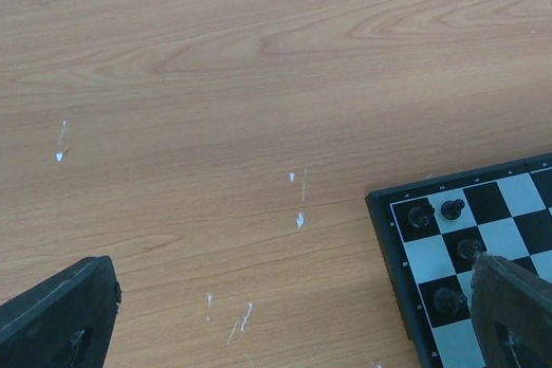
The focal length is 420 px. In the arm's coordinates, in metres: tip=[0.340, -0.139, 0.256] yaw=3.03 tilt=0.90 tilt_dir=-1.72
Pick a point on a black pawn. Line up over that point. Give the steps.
Black pawn: pixel (448, 300)
Going straight down, the gripper lands at: (278, 321)
Error right in the picture ≈ 0.123 m
Error up in the picture ≈ 0.013 m
Picture right, in the arm's axes = (cos(yaw), sin(yaw)) = (cos(3.03), sin(3.03)) = (-0.994, 0.111)
Picture up, in the arm's axes = (-sin(yaw), cos(yaw)) = (-0.111, -0.994)
Move = error right × picture right + error up × picture up = 0.123 × (-0.994, 0.111) + 0.013 × (-0.111, -0.994) = (-0.124, 0.001) m
Target = tip + move = (0.340, -0.139) + (-0.124, 0.001) = (0.216, -0.138) m
Length of the move = √((-0.124)² + 0.001²) = 0.124 m
Lined up before the move (within 0.02 m)? 0.124 ≥ 0.02, so no
